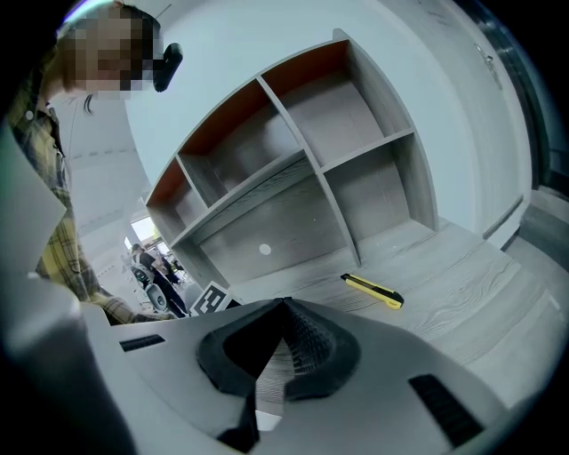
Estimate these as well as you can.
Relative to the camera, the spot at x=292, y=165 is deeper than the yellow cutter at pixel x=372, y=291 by 0.133 meters.
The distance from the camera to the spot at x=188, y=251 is 0.535 meters.
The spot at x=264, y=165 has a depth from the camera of 0.410 meters.
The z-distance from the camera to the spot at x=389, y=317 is 0.182 meters.
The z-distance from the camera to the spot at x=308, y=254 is 0.508 meters.
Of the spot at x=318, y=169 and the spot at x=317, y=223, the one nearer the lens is the spot at x=318, y=169.
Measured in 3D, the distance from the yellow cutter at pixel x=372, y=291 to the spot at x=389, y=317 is 0.069 meters.
